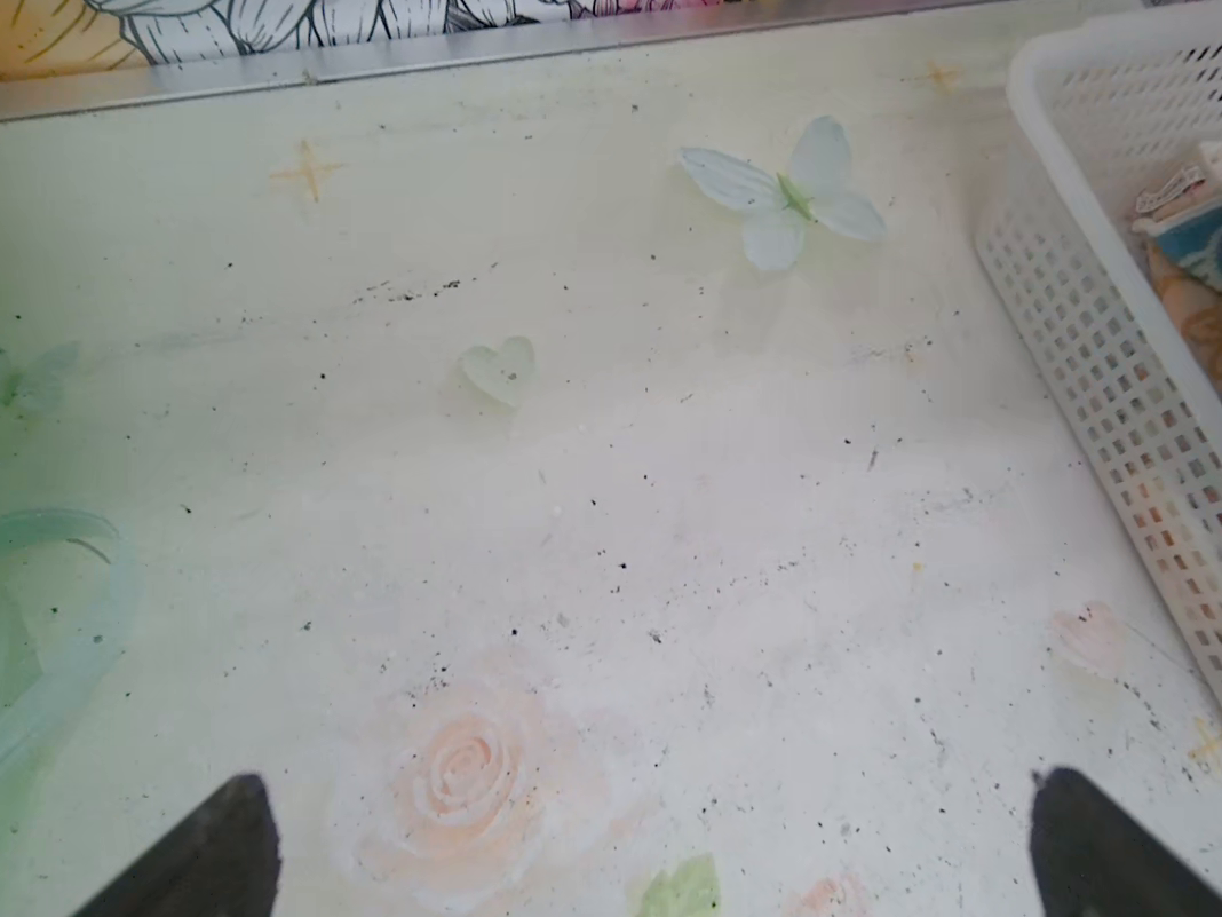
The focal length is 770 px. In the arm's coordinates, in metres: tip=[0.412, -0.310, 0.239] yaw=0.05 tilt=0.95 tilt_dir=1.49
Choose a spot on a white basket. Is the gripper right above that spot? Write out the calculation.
White basket: pixel (1140, 85)
Where the gripper would land: (546, 814)
Gap right in the image ≈ 0.282 m
Gap up in the image ≈ 0.312 m
Image right, in the arm's axes = (cos(yaw), sin(yaw)) = (cos(0.05), sin(0.05)) = (0.999, 0.050)
Image up, in the arm's axes = (-sin(yaw), cos(yaw)) = (-0.050, 0.999)
Move = gap right × image right + gap up × image up = 0.282 × (0.999, 0.050) + 0.312 × (-0.050, 0.999) = (0.266, 0.326) m
Target = tip + move = (0.412, -0.310) + (0.266, 0.326) = (0.678, 0.016) m
Length of the move = √(0.266² + 0.326²) = 0.421 m
Lined up (within 0.02 m)? 0.421 ≥ 0.02, so no
